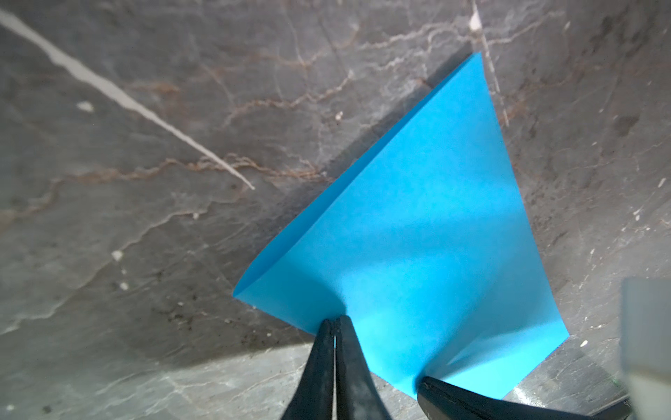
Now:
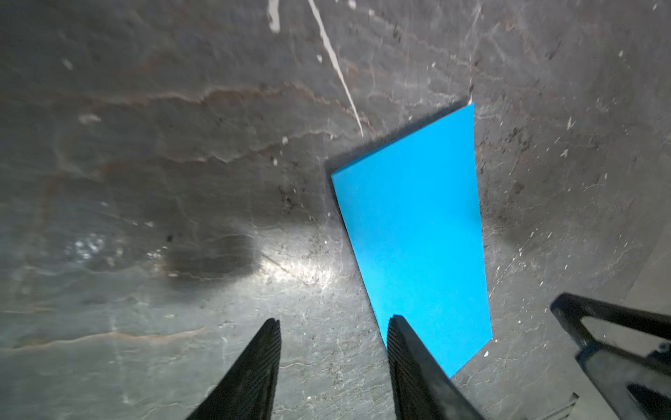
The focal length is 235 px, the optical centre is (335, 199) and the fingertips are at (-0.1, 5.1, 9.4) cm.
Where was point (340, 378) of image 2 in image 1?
out of view
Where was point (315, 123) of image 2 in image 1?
[151, 210]
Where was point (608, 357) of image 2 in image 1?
out of view
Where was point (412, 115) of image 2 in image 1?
[343, 111]
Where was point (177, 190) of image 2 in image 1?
[10, 370]
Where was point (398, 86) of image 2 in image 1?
[284, 72]
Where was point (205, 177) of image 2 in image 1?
[34, 343]
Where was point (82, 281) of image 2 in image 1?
out of view
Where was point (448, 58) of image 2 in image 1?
out of view
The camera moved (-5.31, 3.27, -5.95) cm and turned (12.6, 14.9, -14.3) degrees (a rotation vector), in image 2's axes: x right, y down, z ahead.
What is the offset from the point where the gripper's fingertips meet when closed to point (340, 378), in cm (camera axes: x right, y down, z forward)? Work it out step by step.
Same point in image 1: out of view, so can't triangulate
Depth: about 16.1 cm
Right of the camera: about 0.4 cm
Down from the camera: about 11.5 cm
Offset = (right, down, depth) - fingertips = (0.4, 11.5, 16.1) - (-0.1, 5.1, 9.4) = (0.5, 6.4, 6.7) cm
Is that point where the fingertips would close? no
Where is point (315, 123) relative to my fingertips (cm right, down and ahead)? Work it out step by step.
Same point in image 1: (151, 210)
Lens distortion: small
Corrected for the turn = (151, 210) rotated by (-12.6, -14.9, 14.3) degrees = (17, 203)
Disparity in x = 17 - 315 = -298 px
Pixels from centre = 17 - 335 = -318 px
Depth = (focal length * move right - pixels from centre * move ahead) / disparity = (235 * (-5.31) - (-318) * (-5.95)) / (-298) = (-1247.85 - 1892.1) / (-298) = -3139.95 / (-298) = 10.5 cm
Right of the camera: about -0.9 cm
Down from the camera: about -3.2 cm
Offset = (right, down, depth) - fingertips = (-0.9, -3.2, 10.5) - (-0.1, 5.1, 9.4) = (-0.8, -8.3, 1.1) cm
Is that point where the fingertips would close? no
